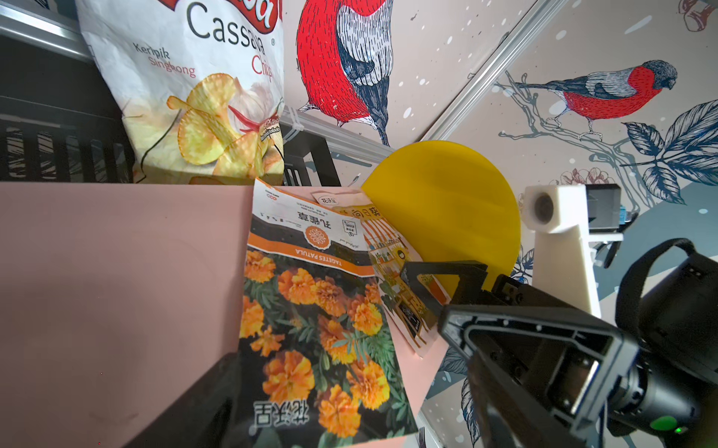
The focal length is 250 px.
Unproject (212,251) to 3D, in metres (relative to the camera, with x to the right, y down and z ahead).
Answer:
(-0.083, 0.018, 0.148)

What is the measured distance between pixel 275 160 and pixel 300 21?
6.86 inches

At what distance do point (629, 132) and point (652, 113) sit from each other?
40 mm

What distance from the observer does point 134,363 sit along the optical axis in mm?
98

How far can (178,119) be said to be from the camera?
0.199 m

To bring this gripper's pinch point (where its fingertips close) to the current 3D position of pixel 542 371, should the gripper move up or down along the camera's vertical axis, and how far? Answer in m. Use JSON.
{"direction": "down", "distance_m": 0.024}

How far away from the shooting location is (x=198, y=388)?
0.075 meters

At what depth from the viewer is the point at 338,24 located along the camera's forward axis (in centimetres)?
34.7

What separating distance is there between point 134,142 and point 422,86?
520mm

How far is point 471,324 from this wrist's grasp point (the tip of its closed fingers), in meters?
0.069

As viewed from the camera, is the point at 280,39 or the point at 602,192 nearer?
the point at 602,192

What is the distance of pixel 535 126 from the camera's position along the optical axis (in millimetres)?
569

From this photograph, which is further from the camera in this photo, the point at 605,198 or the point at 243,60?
the point at 243,60

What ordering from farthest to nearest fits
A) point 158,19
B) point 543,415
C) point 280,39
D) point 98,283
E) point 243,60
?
1. point 280,39
2. point 243,60
3. point 158,19
4. point 98,283
5. point 543,415

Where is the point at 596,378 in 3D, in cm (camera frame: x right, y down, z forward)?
(11.4, 7.1, 11.9)

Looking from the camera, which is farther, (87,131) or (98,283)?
(87,131)

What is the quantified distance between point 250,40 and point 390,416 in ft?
0.883

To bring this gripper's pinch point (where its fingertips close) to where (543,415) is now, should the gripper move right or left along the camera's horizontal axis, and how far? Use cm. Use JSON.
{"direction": "right", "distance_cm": 4.9}

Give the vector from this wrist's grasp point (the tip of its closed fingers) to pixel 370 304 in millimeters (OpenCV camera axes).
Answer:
(13, 13, 103)

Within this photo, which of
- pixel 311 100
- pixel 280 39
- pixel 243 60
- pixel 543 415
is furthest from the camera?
pixel 311 100

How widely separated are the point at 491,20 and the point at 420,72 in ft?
0.559

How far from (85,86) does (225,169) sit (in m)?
0.112

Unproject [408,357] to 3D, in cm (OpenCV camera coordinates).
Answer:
(4.1, 9.9, 19.1)

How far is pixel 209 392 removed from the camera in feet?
0.249

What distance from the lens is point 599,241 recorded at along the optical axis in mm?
164

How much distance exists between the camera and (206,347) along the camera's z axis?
0.379 ft

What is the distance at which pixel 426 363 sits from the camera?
0.198 m
